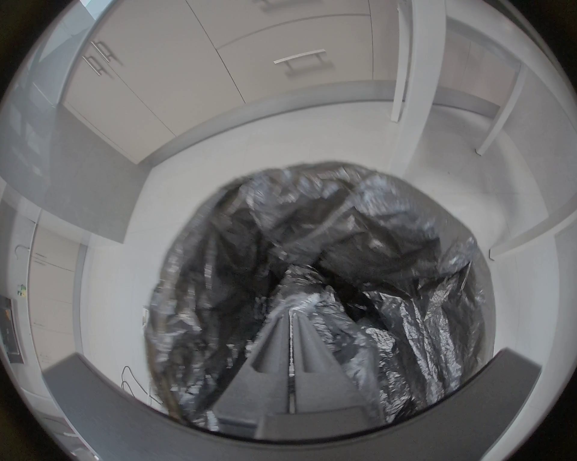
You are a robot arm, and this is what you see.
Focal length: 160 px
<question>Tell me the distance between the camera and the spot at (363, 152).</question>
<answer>It's roughly 385 mm from the lens.</answer>
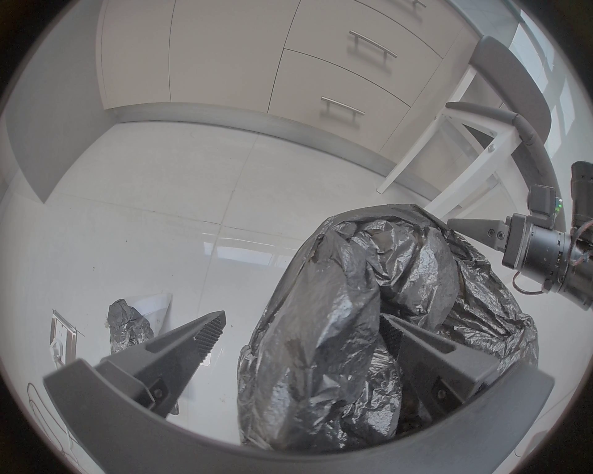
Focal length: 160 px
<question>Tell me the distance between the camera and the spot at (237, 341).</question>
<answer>It's roughly 238 mm from the lens.</answer>
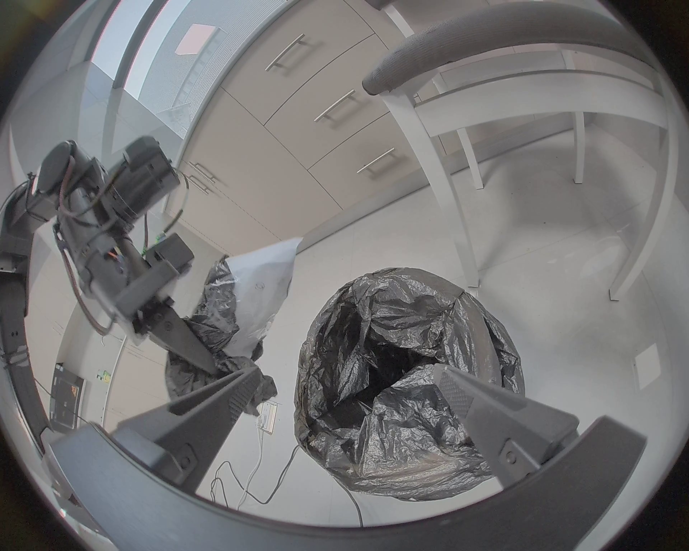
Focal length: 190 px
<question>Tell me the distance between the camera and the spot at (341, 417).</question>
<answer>It's roughly 196 mm from the lens.</answer>
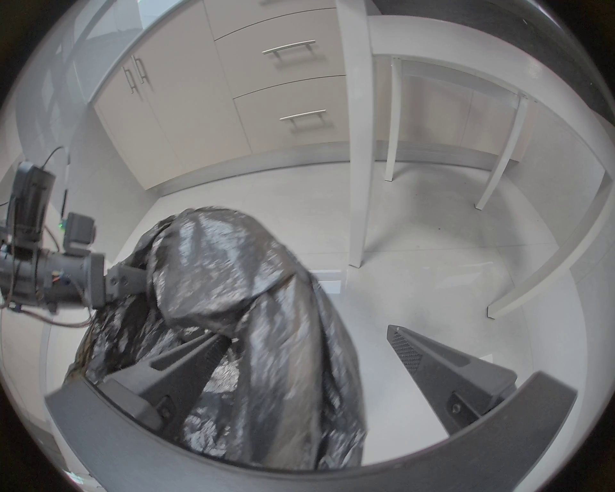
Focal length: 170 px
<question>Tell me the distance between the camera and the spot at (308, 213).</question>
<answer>It's roughly 486 mm from the lens.</answer>
